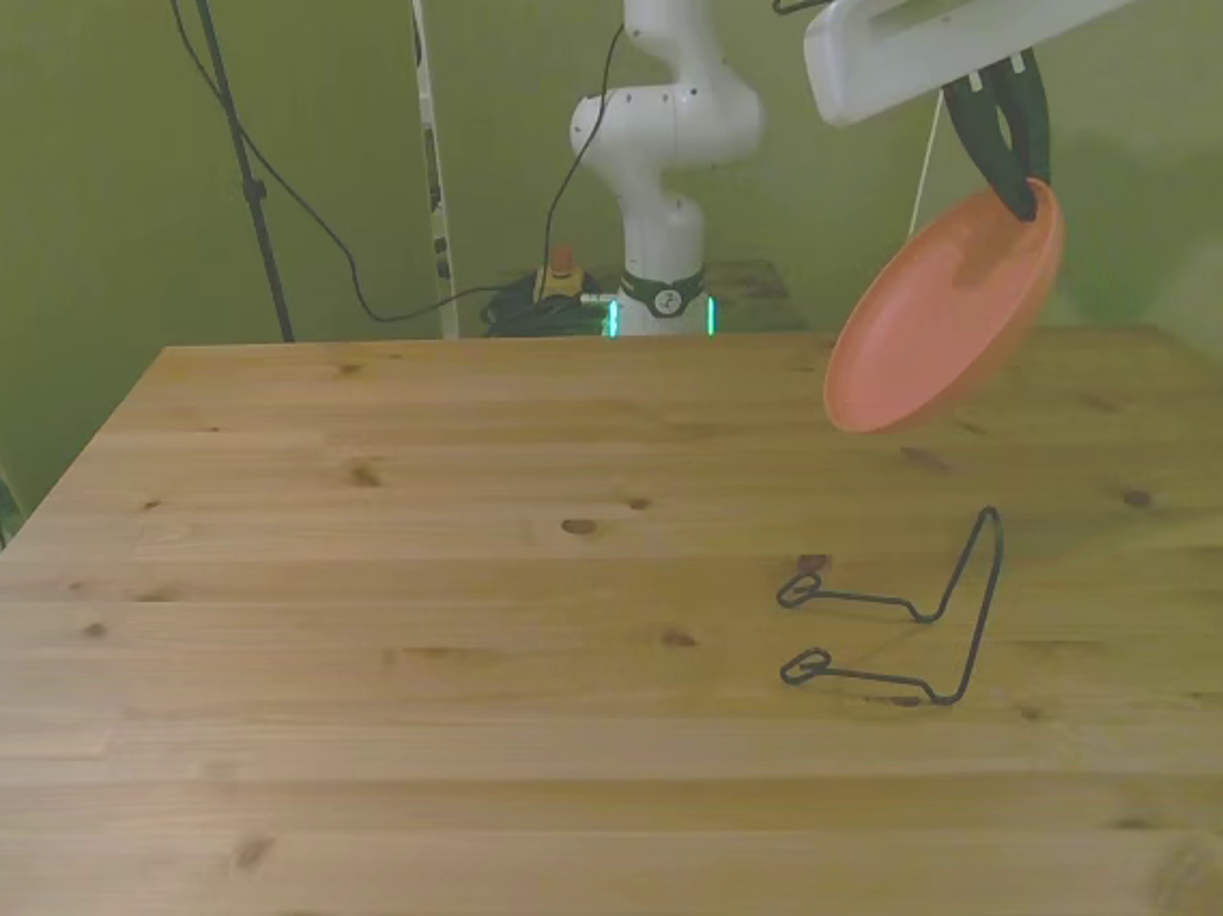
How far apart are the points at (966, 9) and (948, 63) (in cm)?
3.1
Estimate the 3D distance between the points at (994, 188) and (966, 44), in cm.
9.3
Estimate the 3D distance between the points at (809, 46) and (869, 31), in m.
0.03
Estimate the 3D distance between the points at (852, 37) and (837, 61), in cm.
1.7
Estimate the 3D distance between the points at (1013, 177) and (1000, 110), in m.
0.04
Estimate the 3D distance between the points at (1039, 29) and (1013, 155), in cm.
7.2
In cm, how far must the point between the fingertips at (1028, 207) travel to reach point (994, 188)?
2.4
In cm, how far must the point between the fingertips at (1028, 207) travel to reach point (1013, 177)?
2.7
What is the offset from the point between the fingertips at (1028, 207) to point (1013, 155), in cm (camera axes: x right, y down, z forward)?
-1.9, -2.8, -1.6
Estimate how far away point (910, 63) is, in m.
0.50
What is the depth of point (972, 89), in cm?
50.5
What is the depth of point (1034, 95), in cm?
50.5
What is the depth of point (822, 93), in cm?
50.9
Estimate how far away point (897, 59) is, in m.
0.49
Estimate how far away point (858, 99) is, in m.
0.50
